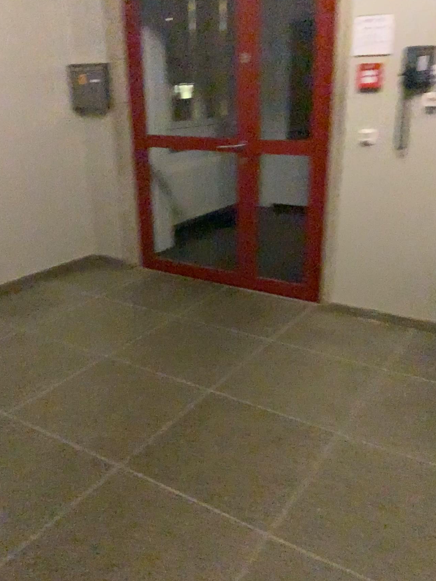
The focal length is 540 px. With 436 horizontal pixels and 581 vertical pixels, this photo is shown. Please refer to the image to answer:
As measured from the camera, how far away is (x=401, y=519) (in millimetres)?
1912

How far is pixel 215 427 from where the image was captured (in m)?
2.46

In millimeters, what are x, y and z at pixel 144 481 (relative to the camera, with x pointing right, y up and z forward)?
(-289, -749, 2125)

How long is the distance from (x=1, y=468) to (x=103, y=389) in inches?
26.8

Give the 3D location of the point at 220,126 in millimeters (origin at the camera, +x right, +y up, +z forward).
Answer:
(25, 1394, 4603)

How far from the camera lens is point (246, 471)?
7.13ft

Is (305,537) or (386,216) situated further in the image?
(386,216)

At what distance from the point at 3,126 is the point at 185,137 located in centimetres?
133

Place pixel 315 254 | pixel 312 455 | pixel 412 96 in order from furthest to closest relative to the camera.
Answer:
pixel 315 254 > pixel 412 96 > pixel 312 455

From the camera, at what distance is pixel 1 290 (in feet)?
13.5

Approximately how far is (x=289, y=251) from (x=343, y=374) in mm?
1817

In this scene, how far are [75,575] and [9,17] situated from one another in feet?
11.9

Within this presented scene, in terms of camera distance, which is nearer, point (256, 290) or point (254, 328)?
point (254, 328)

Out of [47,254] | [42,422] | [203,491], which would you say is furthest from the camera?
[47,254]

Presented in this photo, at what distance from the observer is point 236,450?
2.30 m

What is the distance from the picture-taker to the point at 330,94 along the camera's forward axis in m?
3.31

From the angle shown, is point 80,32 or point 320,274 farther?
point 80,32

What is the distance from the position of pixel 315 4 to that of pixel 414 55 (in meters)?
0.67

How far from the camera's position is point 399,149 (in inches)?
125

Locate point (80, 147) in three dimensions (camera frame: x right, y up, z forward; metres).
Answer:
(-1.11, 1.16, 4.37)

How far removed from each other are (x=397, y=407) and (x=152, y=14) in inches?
129

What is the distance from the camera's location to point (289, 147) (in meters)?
3.57

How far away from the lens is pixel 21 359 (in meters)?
3.11
